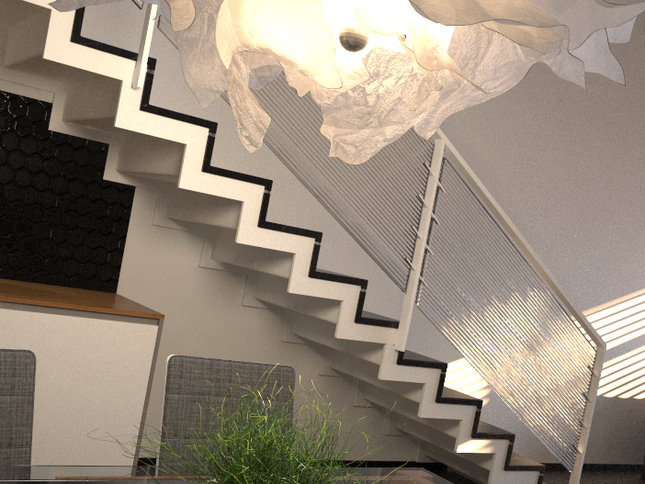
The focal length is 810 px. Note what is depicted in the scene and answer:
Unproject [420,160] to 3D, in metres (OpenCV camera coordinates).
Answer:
(0.44, -0.37, 3.72)

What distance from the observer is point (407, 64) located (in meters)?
1.62

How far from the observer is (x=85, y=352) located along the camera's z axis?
3.27 meters

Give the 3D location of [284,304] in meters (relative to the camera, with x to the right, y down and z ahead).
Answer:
(-0.19, 0.32, 4.10)

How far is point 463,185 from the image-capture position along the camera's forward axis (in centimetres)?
389

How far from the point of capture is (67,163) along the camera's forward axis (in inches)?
147

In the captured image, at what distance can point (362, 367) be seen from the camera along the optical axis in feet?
14.6

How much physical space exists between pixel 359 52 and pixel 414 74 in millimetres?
118

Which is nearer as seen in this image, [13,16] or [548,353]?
[13,16]

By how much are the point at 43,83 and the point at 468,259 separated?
7.02 feet

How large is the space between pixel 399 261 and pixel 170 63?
149cm

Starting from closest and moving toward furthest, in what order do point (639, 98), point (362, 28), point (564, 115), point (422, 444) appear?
1. point (362, 28)
2. point (422, 444)
3. point (564, 115)
4. point (639, 98)

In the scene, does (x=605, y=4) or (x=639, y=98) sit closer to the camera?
(x=605, y=4)

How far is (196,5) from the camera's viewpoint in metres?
1.59

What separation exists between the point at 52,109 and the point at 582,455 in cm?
336

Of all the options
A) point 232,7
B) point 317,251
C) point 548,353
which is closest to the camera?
point 232,7

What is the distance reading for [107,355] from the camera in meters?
3.33

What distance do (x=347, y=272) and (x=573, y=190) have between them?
1.98 m

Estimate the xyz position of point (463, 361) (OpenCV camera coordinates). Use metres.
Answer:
(0.92, 0.78, 5.34)

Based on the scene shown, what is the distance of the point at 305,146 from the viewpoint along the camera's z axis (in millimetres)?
3367

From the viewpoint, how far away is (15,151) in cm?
361

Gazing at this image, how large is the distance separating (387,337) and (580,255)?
2.62 meters
